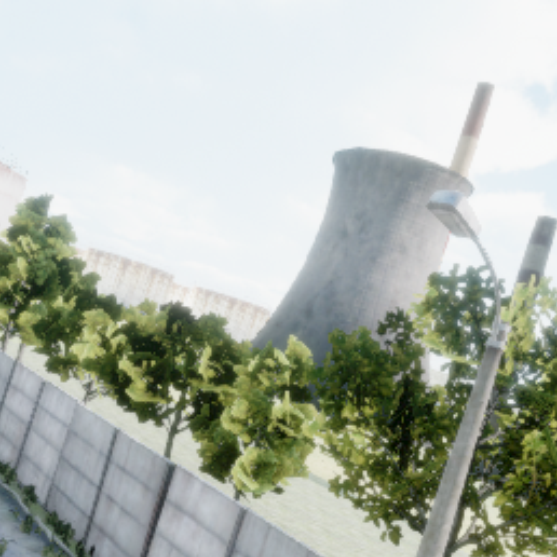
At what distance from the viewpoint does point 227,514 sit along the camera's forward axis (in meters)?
16.1

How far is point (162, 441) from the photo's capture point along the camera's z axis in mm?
40763

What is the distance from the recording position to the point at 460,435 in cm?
1133

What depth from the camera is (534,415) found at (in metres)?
17.6

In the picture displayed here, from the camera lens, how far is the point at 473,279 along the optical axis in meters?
16.4

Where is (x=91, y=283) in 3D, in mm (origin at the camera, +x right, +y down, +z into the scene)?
(-12432, 467, 43884)

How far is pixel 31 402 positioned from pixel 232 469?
815cm

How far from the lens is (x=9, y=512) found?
2037cm

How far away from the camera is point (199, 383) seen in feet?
86.4

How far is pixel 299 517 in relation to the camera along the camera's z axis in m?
33.7

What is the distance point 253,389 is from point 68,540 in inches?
305

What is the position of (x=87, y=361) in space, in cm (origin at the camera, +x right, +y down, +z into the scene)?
(-794, 347, 2729)

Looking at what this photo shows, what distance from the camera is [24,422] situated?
80.3ft

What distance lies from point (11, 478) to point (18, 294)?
12.2m

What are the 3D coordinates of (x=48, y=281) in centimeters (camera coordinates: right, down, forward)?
(-1218, 25, 3476)
